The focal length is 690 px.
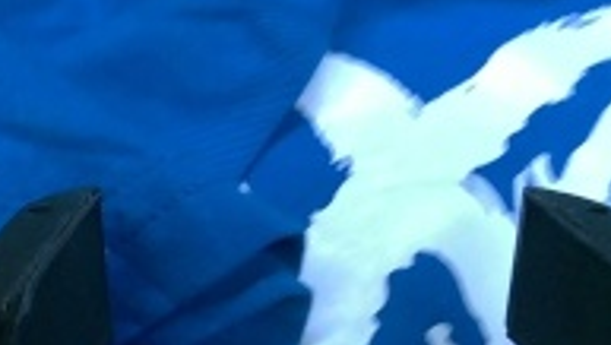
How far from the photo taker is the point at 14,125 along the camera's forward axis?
0.112 meters

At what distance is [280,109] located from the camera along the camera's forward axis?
0.445ft

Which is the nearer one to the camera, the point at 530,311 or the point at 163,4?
the point at 530,311

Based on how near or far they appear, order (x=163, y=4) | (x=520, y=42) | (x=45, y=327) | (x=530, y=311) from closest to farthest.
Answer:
(x=45, y=327)
(x=530, y=311)
(x=163, y=4)
(x=520, y=42)

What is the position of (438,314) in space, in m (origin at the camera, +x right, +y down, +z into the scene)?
(0.022, 0.024, 0.117)

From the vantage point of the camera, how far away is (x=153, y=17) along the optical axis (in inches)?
5.25

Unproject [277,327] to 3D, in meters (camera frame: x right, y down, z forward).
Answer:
(-0.005, 0.025, 0.111)

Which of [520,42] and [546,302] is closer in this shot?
[546,302]

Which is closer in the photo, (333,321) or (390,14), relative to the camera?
(333,321)

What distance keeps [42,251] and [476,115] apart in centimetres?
9.6

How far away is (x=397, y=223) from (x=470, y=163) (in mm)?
21

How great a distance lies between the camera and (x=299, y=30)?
0.467 ft

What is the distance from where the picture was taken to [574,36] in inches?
6.24

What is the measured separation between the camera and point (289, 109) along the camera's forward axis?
137 millimetres

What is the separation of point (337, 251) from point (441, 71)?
50 mm

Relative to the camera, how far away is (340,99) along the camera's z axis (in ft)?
0.468

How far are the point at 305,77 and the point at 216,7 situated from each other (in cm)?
2.2

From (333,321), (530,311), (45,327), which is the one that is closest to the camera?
(45,327)

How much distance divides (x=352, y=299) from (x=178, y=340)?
0.031 m

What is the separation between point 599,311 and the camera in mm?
79

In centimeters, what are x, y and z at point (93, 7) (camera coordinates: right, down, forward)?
(-4.3, -3.3, 13.7)

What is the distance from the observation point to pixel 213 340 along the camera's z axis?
10.9cm
